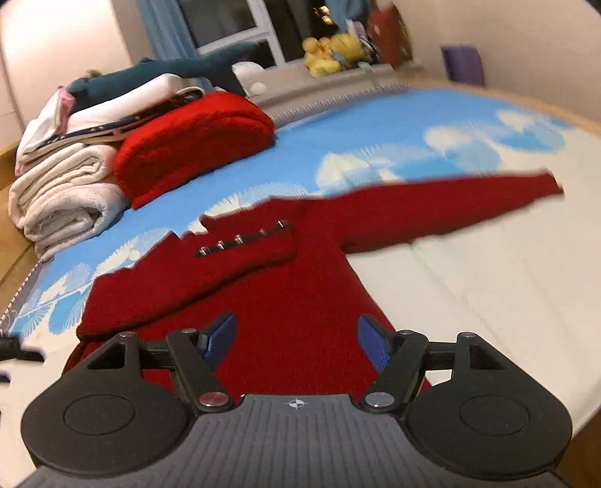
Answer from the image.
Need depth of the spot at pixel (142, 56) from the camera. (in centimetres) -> 116.1 cm
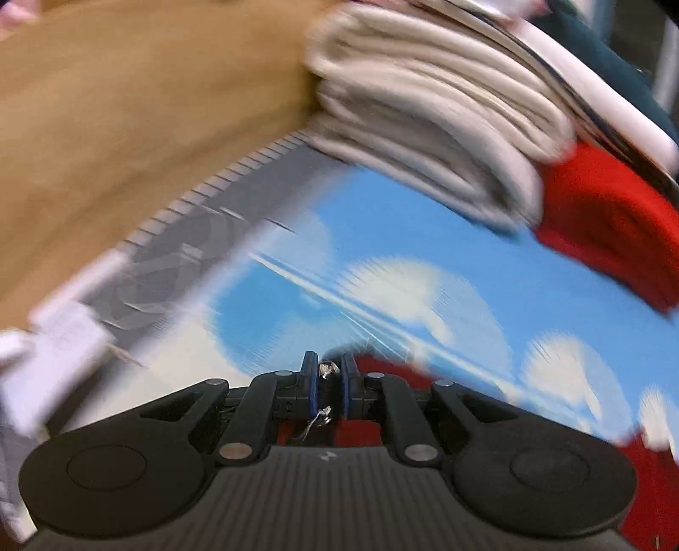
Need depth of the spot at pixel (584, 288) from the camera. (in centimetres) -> 52.6 cm
